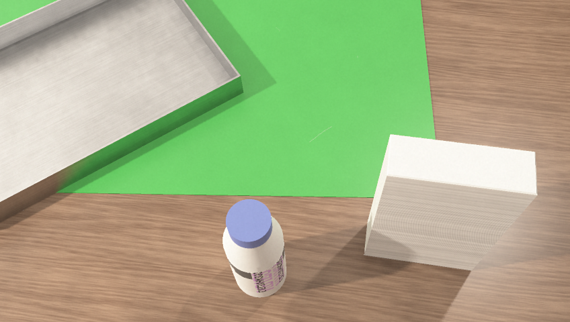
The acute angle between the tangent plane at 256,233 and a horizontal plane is 0°.
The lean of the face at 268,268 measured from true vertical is 0°.
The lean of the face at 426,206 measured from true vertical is 0°.
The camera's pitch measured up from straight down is 28°.
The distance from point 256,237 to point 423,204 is 4.4 in.
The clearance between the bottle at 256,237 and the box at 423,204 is 2.6 in.
